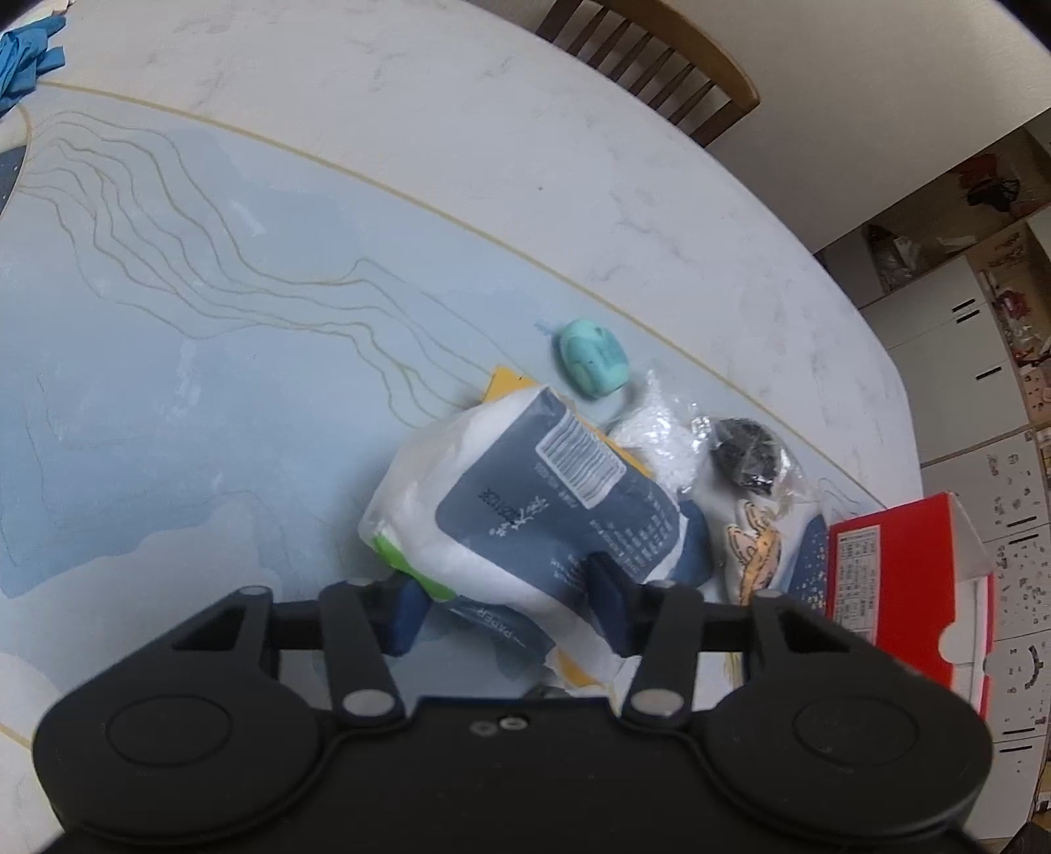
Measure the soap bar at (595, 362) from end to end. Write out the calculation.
Physical size ≈ 3.7 cm
Edges: (572, 322), (612, 391)
Size in pixels = √((612 - 572)² + (391 - 322)²) = 80 px
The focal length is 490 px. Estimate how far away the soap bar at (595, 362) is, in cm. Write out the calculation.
Depth = focal length · physical size / size in pixels = 490 · 3.7 / 80 = 22.7 cm
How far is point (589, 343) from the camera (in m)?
0.221
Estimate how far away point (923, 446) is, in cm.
163.7
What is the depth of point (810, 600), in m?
0.292
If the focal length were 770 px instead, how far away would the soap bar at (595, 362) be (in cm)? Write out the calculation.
Depth = focal length · physical size / size in pixels = 770 · 3.7 / 80 = 35.6 cm
